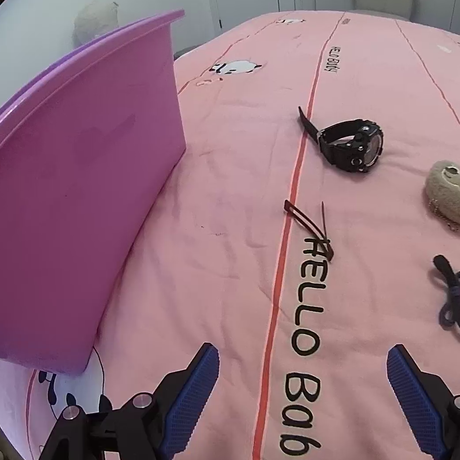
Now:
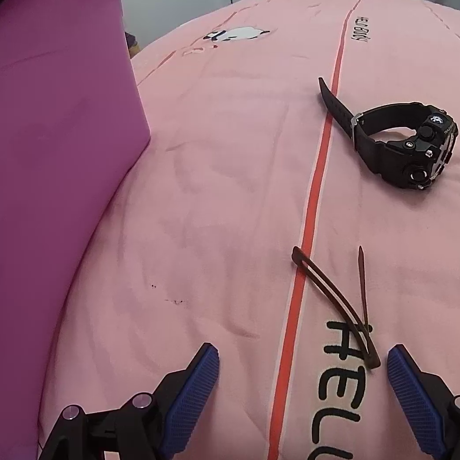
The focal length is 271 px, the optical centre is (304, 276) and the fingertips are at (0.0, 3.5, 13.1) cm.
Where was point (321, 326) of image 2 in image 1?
[301, 240]
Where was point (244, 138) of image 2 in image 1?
[252, 147]
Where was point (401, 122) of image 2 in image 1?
[348, 132]
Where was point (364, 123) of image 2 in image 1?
[325, 135]
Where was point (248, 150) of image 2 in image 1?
[255, 154]
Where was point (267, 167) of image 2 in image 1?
[267, 164]
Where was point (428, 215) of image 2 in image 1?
[366, 185]
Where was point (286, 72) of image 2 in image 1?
[276, 102]
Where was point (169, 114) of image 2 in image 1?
[197, 131]
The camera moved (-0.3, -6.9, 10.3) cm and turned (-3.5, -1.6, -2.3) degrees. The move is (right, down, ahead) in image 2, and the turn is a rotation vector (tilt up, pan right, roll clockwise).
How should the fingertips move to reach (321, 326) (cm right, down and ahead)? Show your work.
In image 1: (301, 240)
Lens distortion: small
With the camera's turn undone = (301, 240) rotated by (3.5, 1.6, 2.3) degrees = (310, 223)
Disparity in y = 223 − 326 = -103 px
Pixels from centre = 223 − 276 = -53 px
Depth = (focal length × move down − pixels from centre × move ahead) ÷ disparity = (271 × (-6.9) − (-53) × 10.3) ÷ (-103) = (-1869.9 − (-545.9)) ÷ (-103) = -1324 ÷ (-103) = 12.9 cm
Right of the camera = (x − centre x) × depth ÷ focal length = (321 − 304) × 12.9 ÷ 271 = 0.8 cm
Down from the camera = (y − centre y) × depth ÷ focal length = (326 − 276) × 12.9 ÷ 271 = 2.4 cm
Offset = (right, down, depth) − fingertips = (0.8, 2.4, 12.9) − (0.0, 3.5, 13.1) = (0.8, -1.1, -0.2) cm
Between the fingers? maybe
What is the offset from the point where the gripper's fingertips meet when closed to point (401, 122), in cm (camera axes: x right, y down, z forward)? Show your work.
In image 1: (348, 132)
Lens distortion: too large to triangulate
Depth ≈ 16.7 cm
Right of the camera ≈ 7.1 cm
Down from the camera ≈ -11.3 cm
Offset = (right, down, depth) − fingertips = (7.1, -11.3, 16.7) − (0.0, 3.5, 13.1) = (7.1, -14.8, 3.6) cm
Between the fingers? no
